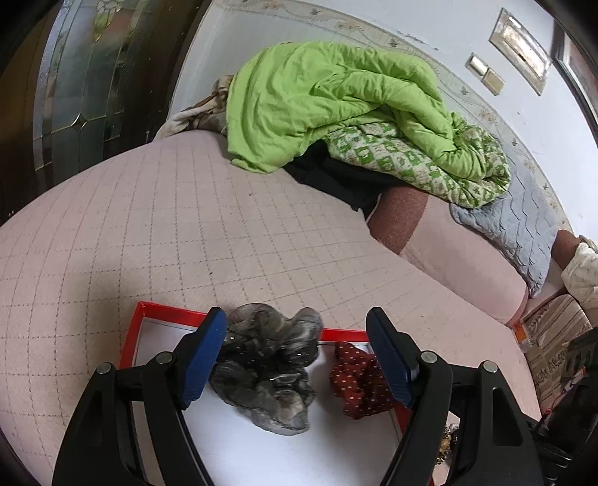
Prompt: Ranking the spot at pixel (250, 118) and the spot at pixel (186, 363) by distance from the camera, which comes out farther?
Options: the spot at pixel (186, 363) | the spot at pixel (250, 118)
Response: the spot at pixel (250, 118)

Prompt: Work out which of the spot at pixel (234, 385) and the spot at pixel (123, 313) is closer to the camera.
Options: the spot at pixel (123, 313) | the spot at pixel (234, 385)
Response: the spot at pixel (234, 385)

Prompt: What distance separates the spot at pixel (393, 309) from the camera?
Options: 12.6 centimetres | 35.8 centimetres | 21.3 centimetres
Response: 35.8 centimetres

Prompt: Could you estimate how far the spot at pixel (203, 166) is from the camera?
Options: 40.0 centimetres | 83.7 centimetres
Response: 40.0 centimetres

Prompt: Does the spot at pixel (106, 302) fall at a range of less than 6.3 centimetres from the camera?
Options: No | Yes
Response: No

